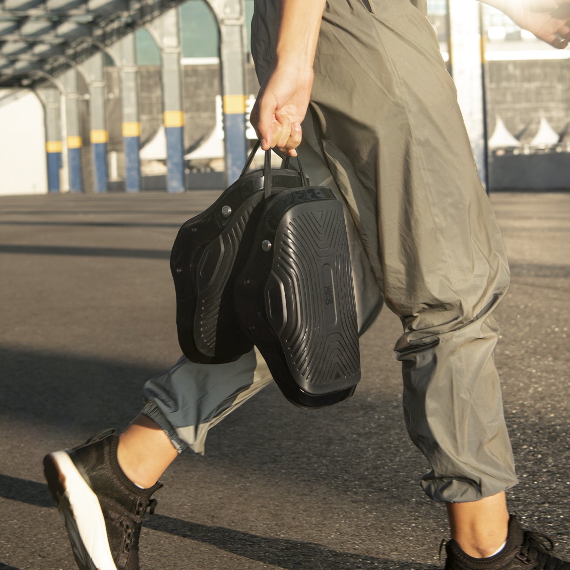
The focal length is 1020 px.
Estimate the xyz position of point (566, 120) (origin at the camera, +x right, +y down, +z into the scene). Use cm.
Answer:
(2083, -1218, 7458)

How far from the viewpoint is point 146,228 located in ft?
44.8

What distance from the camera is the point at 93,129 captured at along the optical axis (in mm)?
42987

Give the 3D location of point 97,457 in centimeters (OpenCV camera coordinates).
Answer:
(-32, 30, 178)

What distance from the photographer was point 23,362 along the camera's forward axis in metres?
4.31

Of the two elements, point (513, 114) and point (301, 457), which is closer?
point (301, 457)

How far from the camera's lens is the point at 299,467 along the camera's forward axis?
8.59 feet

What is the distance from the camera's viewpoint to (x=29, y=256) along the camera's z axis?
9.99m

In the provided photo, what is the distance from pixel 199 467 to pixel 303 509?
18.7 inches

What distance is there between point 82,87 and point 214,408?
160 feet

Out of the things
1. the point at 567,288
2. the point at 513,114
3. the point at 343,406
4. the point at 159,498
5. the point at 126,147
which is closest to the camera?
the point at 159,498

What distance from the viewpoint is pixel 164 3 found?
104ft

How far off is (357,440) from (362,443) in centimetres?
4

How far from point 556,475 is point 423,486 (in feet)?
3.05

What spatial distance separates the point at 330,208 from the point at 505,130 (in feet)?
146

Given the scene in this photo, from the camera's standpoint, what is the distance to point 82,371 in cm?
405

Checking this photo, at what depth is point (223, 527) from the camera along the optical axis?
219 cm

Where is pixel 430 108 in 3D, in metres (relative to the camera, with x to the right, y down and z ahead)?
(0.23, -0.28, 1.62)

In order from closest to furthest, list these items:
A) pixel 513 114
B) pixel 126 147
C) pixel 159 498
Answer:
pixel 159 498 → pixel 126 147 → pixel 513 114

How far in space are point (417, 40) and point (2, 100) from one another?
5252cm

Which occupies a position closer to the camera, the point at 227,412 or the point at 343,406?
the point at 227,412

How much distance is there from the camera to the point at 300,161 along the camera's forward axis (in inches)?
68.4

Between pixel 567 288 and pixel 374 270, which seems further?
pixel 567 288
